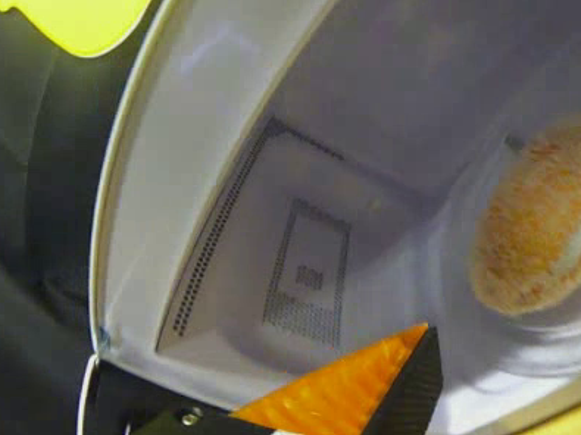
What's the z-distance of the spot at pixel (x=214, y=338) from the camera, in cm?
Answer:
around 22.9 cm
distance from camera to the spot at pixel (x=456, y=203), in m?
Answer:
around 0.324 m
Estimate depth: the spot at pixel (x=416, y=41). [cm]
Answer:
around 29.4 cm
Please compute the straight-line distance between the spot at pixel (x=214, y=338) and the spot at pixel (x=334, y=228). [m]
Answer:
around 0.172 m
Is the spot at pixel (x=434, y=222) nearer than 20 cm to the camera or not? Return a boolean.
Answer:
false
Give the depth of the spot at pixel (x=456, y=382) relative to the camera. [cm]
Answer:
around 23.3 cm
